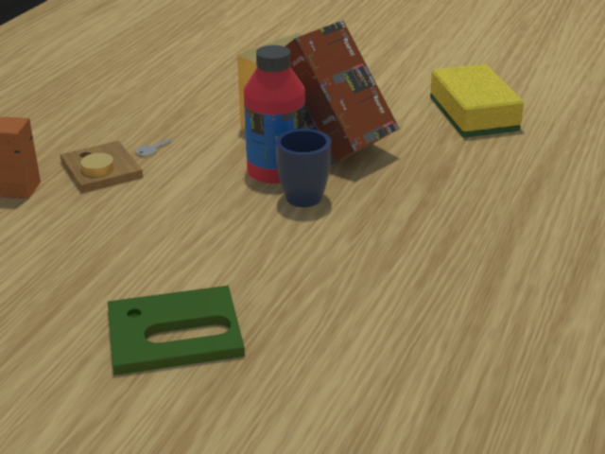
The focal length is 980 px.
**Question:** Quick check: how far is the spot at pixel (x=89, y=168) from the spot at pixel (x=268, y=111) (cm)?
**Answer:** 17

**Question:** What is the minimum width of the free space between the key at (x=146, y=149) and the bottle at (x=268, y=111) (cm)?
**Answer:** 9

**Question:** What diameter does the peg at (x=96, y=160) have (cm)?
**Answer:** 3

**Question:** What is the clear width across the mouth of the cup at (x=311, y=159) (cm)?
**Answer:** 4

